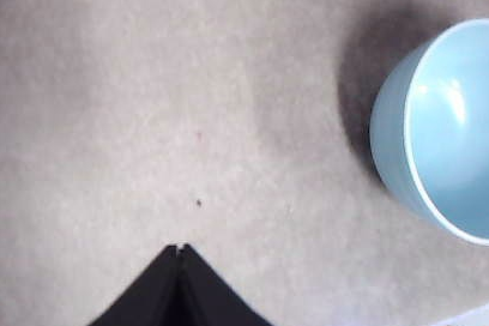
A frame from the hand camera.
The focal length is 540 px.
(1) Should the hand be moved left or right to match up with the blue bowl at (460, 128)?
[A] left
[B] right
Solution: [B]
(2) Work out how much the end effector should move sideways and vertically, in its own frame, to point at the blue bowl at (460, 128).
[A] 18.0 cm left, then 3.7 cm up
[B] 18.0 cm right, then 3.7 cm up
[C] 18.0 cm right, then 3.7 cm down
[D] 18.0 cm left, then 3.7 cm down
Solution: [C]
